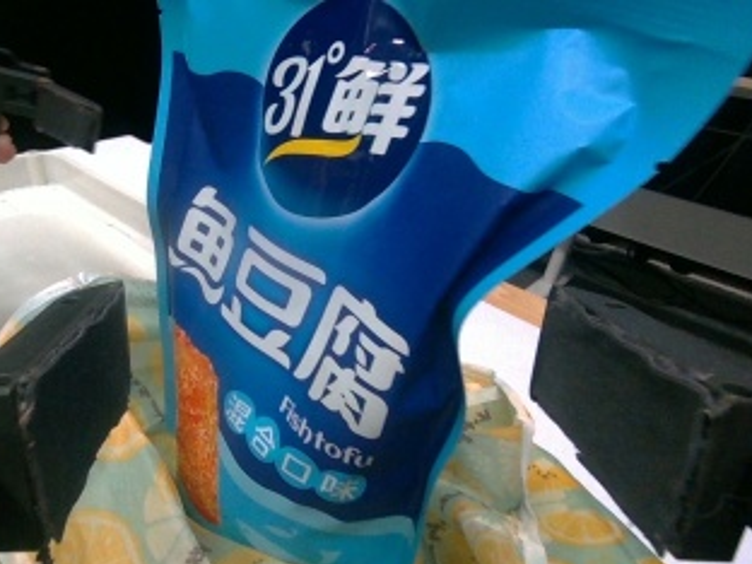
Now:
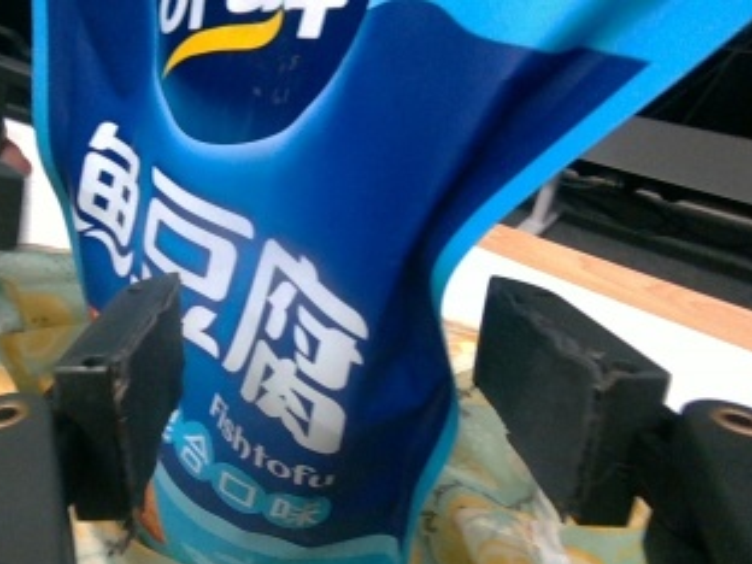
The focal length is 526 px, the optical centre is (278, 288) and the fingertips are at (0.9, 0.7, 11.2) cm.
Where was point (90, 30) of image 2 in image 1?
[203, 121]
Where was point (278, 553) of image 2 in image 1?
[319, 525]
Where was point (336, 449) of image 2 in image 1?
[378, 436]
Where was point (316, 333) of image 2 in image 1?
[372, 351]
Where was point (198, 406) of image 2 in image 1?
[270, 405]
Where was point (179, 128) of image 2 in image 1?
[275, 201]
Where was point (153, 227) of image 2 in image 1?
[245, 269]
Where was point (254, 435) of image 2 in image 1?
[316, 424]
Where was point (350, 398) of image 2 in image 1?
[393, 397]
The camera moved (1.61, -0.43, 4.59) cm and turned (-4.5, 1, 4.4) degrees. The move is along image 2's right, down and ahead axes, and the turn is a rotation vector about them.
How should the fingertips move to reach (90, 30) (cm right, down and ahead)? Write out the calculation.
Match in image 1: (203, 121)
Lens distortion: small
Corrected for the turn = (203, 121) rotated by (4.5, -1, -4.4) degrees = (177, 81)
Disparity in x = 177 - 90 = 87 px
Pixels from centre = 177 - 278 = -101 px
Depth = (focal length * move right - pixels from centre * move ahead) / disparity = (526 * 1.61 - (-101) * 4.59) / 87 = (846.86 - (-463.59)) / 87 = 1310.45 / 87 = 15.1 cm
Right of the camera = (x - centre x) * depth / focal length = (90 - 278) * 15.1 / 526 = -5.4 cm
Down from the camera = (y - centre y) * depth / focal length = (30 - 288) * 15.1 / 526 = -7.4 cm
From the fingertips = (right, down, depth) - fingertips = (-5.4, -7.4, 15.1) - (0.9, 0.7, 11.2) = (-6.3, -8.1, 3.9) cm
Between the fingers? no
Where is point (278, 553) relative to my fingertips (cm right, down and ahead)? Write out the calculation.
Match in image 1: (319, 525)
Lens distortion: small
Corrected for the turn = (319, 525) rotated by (4.5, -1, -4.4) degrees = (325, 473)
Disparity in y = 473 - 553 = -80 px
Pixels from centre = 473 - 288 = 185 px
Depth = (focal length * move down - pixels from centre * move ahead) / disparity = (526 * (-0.43) - 185 * 4.59) / (-80) = (-226.18 - 849.15) / (-80) = -1075.33 / (-80) = 13.4 cm
Right of the camera = (x - centre x) * depth / focal length = (278 - 278) * 13.4 / 526 = 0.0 cm
Down from the camera = (y - centre y) * depth / focal length = (553 - 288) * 13.4 / 526 = 6.8 cm
From the fingertips = (right, down, depth) - fingertips = (0.0, 6.8, 13.4) - (0.9, 0.7, 11.2) = (-0.9, 6.1, 2.2) cm
Between the fingers? no
